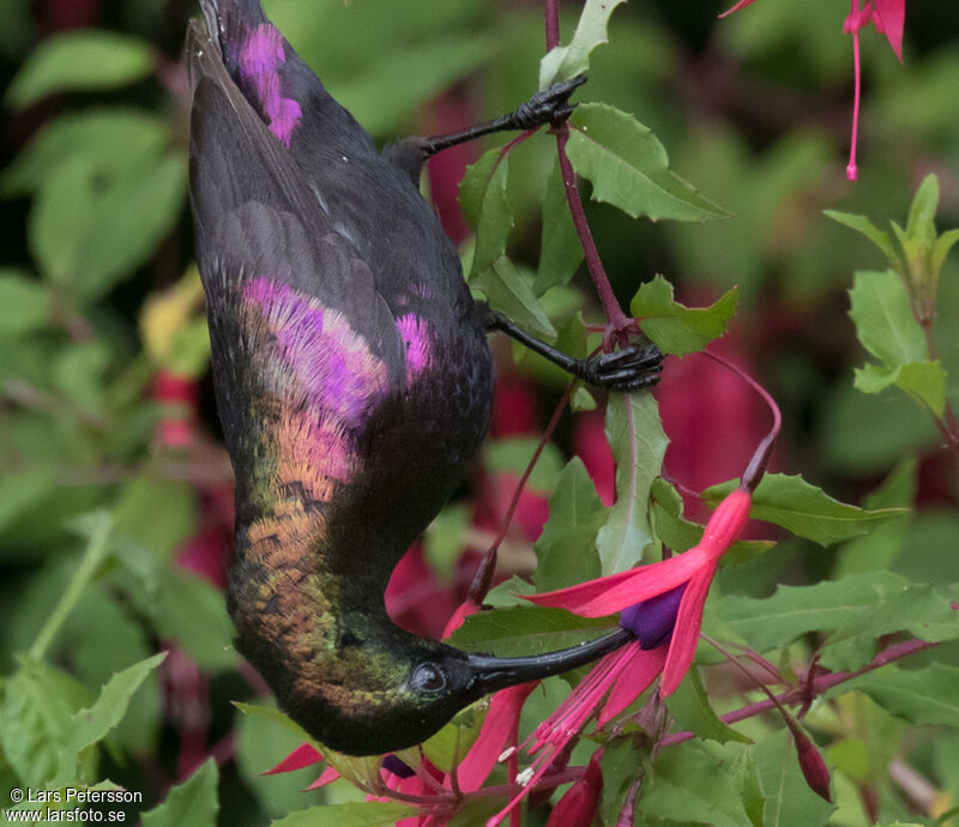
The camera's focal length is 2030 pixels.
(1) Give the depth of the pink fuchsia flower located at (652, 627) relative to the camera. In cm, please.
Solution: ~27.7 cm
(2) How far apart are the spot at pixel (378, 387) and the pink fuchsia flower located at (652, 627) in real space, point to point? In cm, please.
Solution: ~7.6 cm
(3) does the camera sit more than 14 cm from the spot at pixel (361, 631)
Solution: yep
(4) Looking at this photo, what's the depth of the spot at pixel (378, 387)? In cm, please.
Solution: ~33.3 cm
